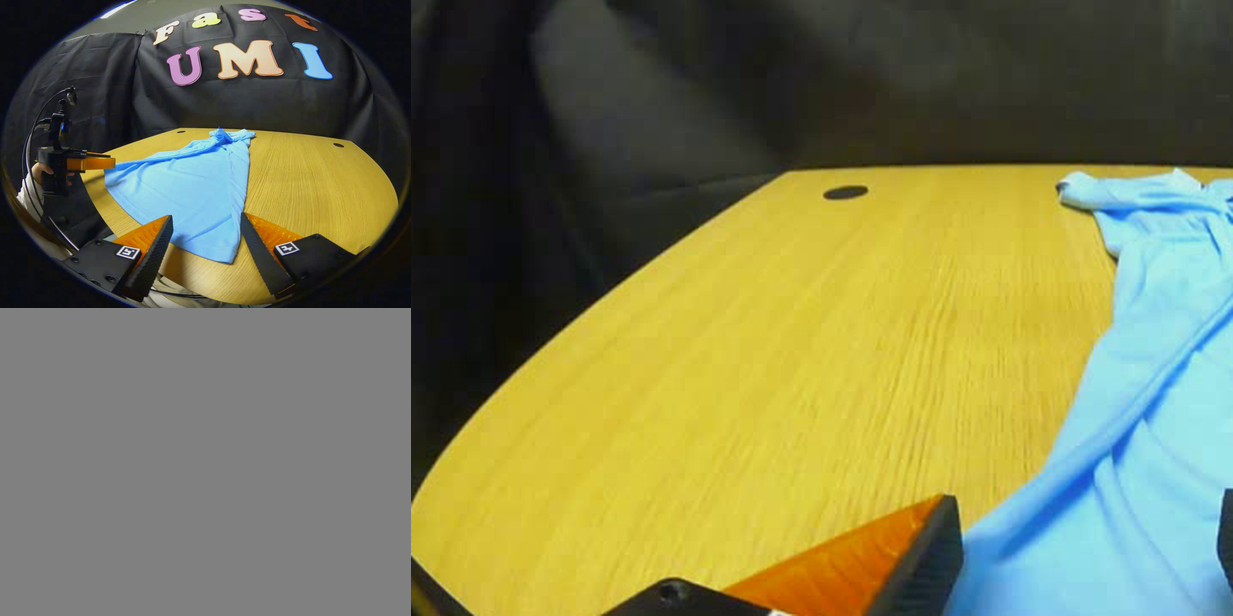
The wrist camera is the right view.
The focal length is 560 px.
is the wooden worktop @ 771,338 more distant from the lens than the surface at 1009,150 No.
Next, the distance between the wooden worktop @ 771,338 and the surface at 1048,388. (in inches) Somewhere around 6.8 inches.
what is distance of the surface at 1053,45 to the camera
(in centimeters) 53.7 centimeters from the camera.
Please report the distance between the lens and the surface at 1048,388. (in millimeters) Looks like 238 millimeters.
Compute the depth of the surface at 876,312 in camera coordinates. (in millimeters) Around 344 millimeters.
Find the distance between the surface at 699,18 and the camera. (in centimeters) 65.7 centimeters from the camera.
